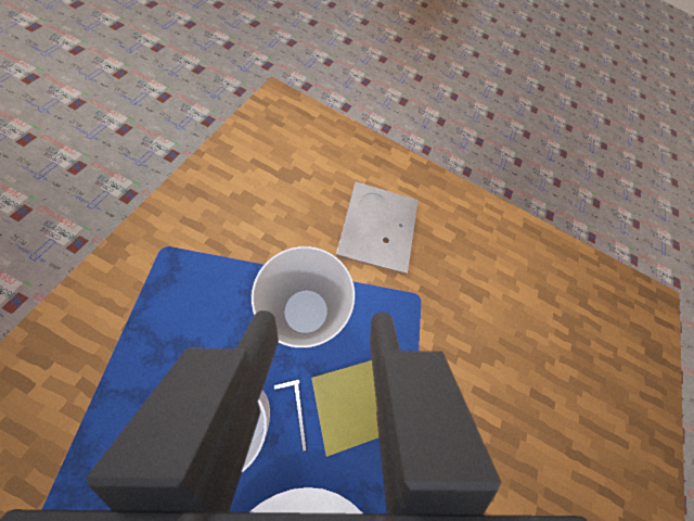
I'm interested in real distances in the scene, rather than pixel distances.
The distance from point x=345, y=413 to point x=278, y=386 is 8.2 cm.
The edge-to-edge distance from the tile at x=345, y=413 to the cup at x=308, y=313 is 4.9 cm.
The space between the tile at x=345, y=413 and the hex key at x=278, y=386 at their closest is 1.5 cm.
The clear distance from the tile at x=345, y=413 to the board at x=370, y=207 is 11.9 cm.
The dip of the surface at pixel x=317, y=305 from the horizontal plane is 0°.
